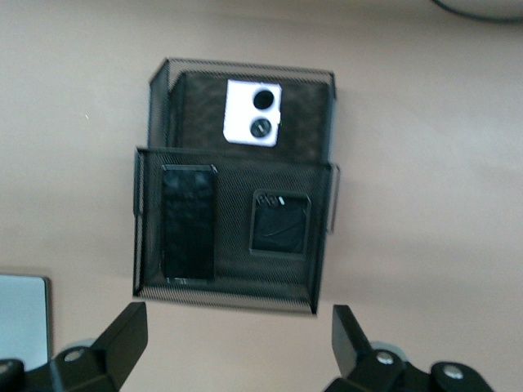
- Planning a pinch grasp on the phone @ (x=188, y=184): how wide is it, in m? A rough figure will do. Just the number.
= 0.07
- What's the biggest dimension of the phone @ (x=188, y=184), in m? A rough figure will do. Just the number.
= 0.16
